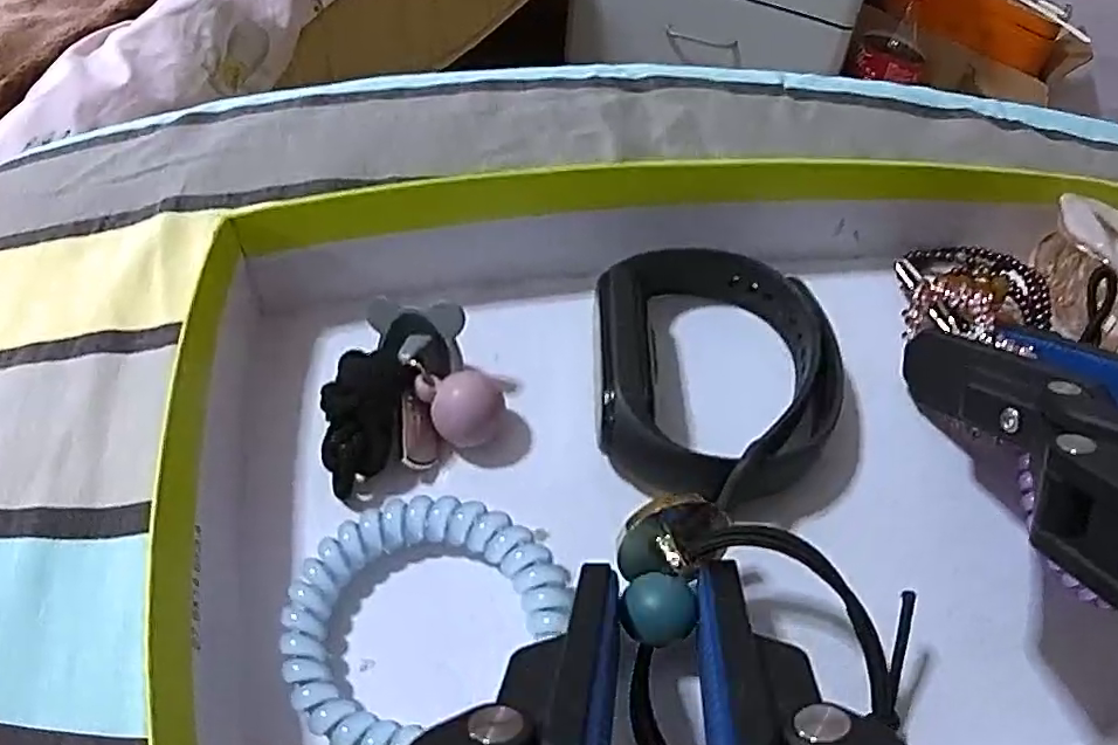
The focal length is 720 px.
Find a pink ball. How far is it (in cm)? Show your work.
Location: (466, 409)
Endpoints: (467, 368), (467, 447)
Size in the image = 447 - 368 = 79 px
Actual size: about 1.5 cm
Depth = focal length * actual size / size in the image = 720 * 1.5 / 79 = 13.7 cm
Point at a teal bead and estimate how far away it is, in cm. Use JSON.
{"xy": [661, 605], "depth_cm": 11.6}
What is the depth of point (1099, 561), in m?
0.086
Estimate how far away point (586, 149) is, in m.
0.212
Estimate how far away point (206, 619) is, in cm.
10.2
